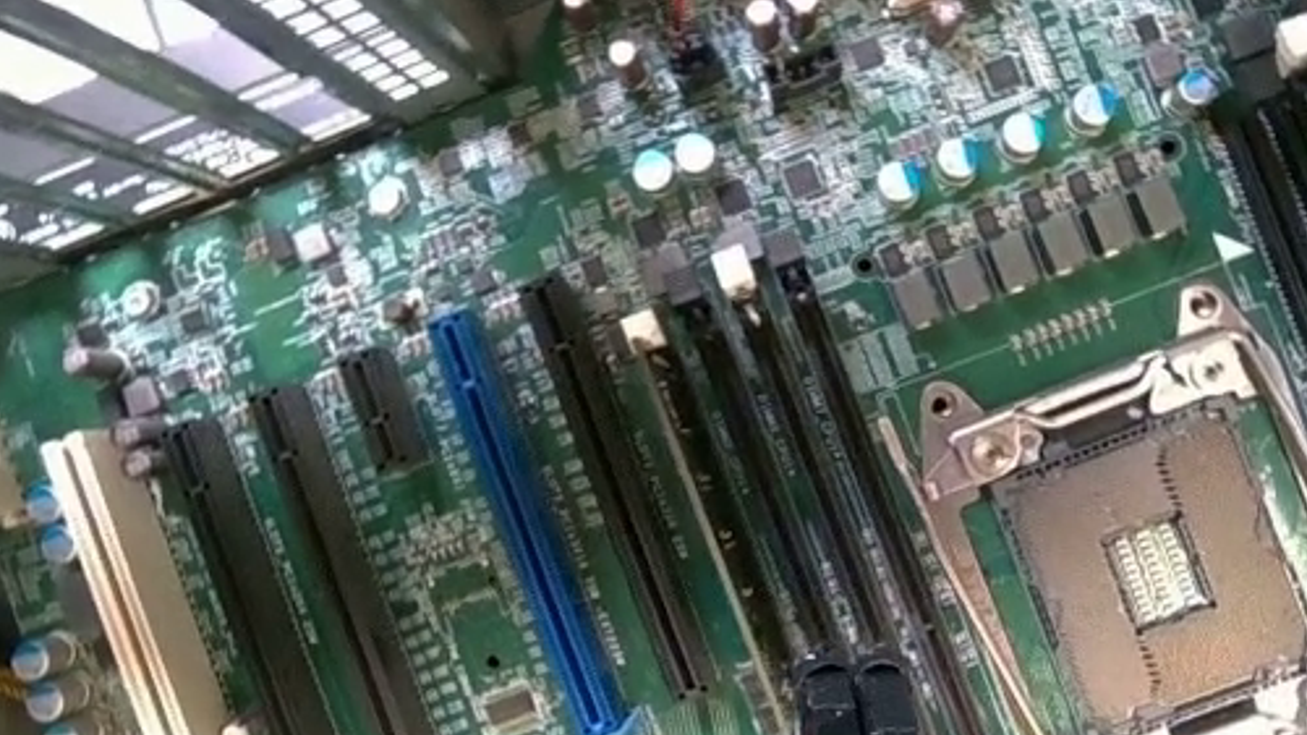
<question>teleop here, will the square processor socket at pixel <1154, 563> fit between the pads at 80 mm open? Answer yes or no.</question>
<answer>yes</answer>
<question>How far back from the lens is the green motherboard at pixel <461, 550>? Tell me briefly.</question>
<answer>Close to 217 mm.</answer>
